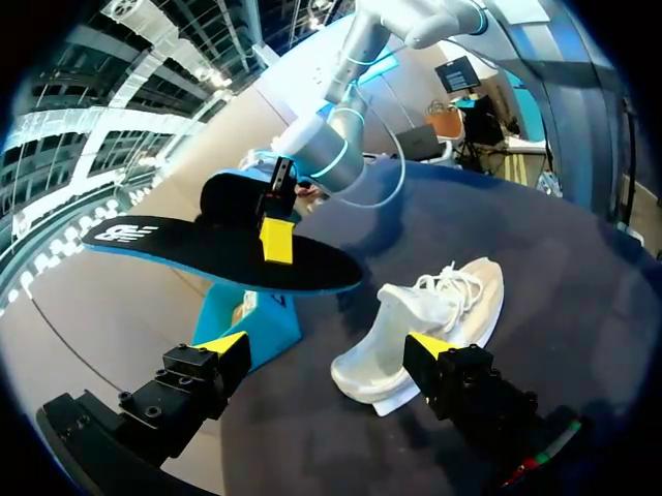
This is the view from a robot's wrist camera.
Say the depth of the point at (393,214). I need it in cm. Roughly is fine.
61
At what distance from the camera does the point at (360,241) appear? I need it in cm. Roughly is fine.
62
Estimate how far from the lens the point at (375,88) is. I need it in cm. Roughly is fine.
160
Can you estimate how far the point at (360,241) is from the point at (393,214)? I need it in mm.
125
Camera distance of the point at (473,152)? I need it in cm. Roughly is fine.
165
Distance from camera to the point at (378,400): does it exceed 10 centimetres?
Yes
